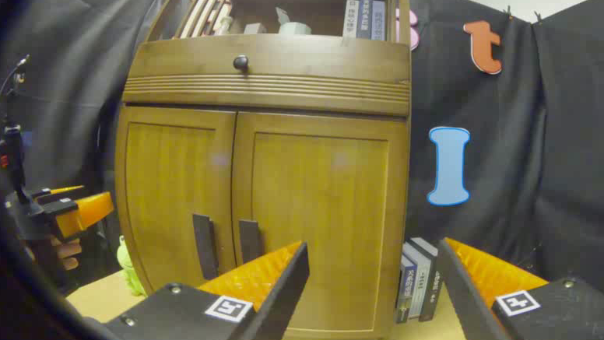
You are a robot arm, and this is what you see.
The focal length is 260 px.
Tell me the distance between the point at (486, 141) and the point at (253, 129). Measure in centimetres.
76.6 centimetres.
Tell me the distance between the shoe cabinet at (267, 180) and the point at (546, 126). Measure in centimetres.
100.0 centimetres.
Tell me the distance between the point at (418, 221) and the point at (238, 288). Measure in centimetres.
77.3 centimetres.
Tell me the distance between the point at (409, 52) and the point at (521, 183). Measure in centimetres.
75.0 centimetres.
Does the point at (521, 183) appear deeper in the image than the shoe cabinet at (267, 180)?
Yes.
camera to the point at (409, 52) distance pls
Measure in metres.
0.353 metres.
